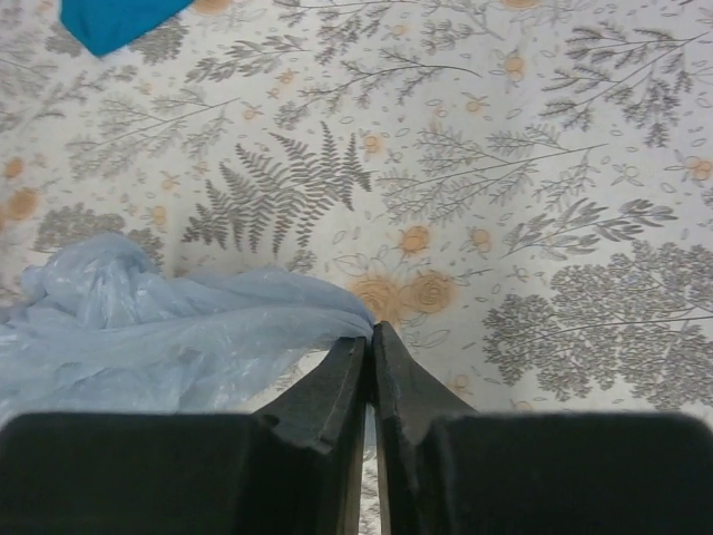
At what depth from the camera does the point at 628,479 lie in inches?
1.20

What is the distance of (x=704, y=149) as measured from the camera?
0.301 m

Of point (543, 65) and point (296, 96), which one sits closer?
point (543, 65)

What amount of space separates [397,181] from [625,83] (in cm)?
16.9

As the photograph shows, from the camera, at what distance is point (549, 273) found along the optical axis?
1.019ft

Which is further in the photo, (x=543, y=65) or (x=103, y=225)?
(x=103, y=225)

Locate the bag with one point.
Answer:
(152, 323)

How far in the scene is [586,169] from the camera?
317 millimetres

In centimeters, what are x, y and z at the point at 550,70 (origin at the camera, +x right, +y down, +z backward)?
(13.8, -13.9, -33.7)

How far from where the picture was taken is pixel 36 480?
3.2 cm

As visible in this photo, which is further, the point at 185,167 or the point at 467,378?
the point at 185,167

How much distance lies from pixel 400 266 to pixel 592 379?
142mm

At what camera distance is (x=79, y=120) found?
1.431 ft

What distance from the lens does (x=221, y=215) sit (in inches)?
14.98

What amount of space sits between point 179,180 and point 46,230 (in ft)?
0.434

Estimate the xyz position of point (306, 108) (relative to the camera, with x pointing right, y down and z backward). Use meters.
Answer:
(-0.039, -0.124, -0.380)

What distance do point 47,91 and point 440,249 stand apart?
0.395m

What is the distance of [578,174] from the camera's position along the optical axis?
0.318 metres
